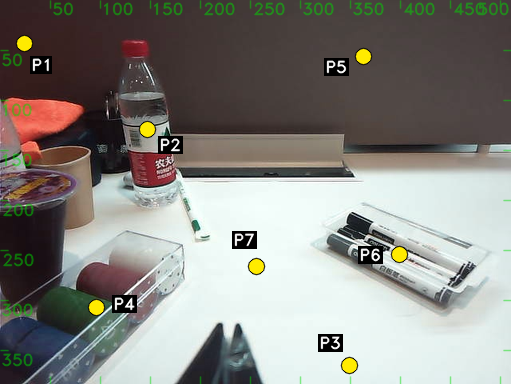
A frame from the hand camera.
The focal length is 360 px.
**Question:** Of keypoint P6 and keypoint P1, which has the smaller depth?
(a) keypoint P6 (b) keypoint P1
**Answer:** (a) keypoint P6

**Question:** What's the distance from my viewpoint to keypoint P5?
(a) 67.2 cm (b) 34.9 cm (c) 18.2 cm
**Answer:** (a) 67.2 cm

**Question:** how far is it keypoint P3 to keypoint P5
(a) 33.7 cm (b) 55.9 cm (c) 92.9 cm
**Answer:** (b) 55.9 cm

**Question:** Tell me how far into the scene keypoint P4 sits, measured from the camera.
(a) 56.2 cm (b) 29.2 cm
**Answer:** (b) 29.2 cm

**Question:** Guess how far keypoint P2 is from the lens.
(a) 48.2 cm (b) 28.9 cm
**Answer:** (a) 48.2 cm

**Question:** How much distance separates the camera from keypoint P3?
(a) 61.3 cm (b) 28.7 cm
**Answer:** (b) 28.7 cm

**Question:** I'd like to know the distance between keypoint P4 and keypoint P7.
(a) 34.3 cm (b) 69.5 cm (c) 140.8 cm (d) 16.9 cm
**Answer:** (d) 16.9 cm

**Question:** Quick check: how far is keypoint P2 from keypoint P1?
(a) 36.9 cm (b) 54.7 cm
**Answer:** (a) 36.9 cm

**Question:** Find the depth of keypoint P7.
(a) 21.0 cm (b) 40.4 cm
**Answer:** (b) 40.4 cm

